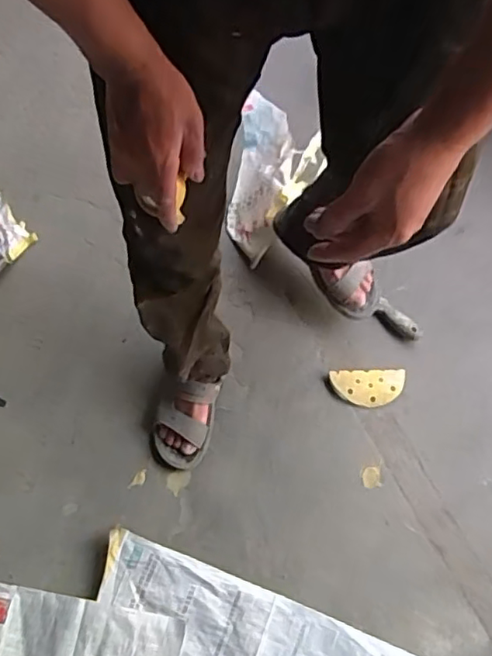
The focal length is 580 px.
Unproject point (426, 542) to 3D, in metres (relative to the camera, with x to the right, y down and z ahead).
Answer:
(0.300, 0.375, 0.966)

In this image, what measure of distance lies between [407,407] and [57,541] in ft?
2.185

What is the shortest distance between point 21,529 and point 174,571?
0.866 ft

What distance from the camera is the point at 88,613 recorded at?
820 mm

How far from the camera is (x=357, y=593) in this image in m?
0.917

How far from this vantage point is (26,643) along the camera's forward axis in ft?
2.595

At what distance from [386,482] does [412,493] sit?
4.8cm

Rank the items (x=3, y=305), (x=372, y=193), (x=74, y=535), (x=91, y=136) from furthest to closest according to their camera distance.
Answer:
1. (x=91, y=136)
2. (x=3, y=305)
3. (x=74, y=535)
4. (x=372, y=193)

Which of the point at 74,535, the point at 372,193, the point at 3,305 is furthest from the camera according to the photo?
the point at 3,305

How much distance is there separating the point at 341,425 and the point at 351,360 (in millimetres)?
135

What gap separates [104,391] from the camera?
1.033m

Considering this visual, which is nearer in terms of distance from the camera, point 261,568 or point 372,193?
point 372,193

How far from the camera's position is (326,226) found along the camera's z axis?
1.655 feet

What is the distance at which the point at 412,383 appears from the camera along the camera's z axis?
110.7 centimetres

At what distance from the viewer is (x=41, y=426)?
0.976 meters

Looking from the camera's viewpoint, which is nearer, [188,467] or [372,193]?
[372,193]

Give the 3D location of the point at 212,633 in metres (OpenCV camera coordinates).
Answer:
(-0.057, 0.496, 0.855)

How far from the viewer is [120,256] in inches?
45.49

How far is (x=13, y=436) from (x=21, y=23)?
99.1cm

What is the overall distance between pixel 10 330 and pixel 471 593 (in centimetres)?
92.7

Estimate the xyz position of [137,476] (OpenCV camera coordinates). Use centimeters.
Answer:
(-19.4, 26.9, 96.5)

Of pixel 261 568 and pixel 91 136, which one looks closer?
pixel 261 568

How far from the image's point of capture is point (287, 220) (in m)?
1.059
